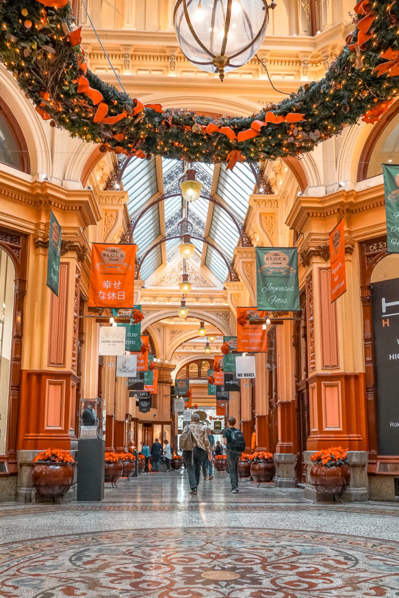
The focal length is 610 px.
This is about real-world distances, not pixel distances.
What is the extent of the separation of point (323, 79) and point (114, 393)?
14389 millimetres

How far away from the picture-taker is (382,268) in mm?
11312

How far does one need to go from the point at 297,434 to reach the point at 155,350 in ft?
70.9

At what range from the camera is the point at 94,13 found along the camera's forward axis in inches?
487

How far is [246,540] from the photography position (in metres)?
5.45

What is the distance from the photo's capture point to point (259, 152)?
22.9ft

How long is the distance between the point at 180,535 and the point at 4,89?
8.66 metres

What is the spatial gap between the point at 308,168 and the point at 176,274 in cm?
1876

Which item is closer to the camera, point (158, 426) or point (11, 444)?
point (11, 444)

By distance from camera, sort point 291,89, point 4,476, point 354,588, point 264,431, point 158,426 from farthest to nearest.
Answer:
point 158,426, point 264,431, point 291,89, point 4,476, point 354,588

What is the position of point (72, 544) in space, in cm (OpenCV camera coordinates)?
(-108, 210, 523)

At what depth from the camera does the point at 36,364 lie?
10.8 m

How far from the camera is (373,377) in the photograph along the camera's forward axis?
35.6 ft

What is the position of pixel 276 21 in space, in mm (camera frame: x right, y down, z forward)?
(1567, -5675, 12523)

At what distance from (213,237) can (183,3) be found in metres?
23.4

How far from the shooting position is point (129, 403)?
3069 cm

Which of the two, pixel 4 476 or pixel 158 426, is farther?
pixel 158 426

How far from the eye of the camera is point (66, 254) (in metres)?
11.5

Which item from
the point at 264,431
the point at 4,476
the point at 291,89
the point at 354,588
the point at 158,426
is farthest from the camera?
the point at 158,426

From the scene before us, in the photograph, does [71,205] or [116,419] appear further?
[116,419]

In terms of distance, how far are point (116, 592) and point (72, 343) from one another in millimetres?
8083

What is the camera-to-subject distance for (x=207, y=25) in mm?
4684

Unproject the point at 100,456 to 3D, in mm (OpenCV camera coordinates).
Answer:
(-1640, 2616, 10164)
